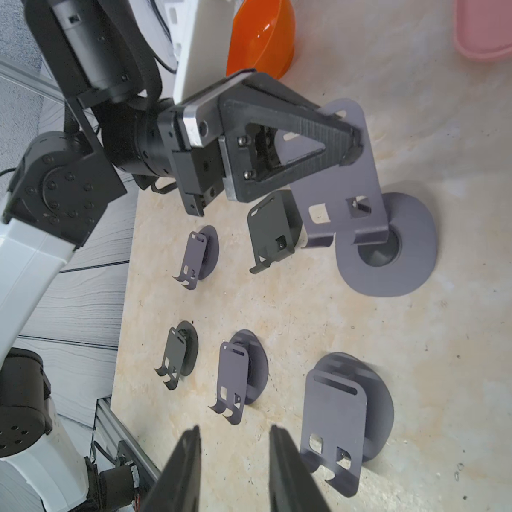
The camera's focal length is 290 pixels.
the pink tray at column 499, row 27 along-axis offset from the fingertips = 20.3cm
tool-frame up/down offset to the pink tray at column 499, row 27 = Up 14.4cm
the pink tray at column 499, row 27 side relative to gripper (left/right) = Right
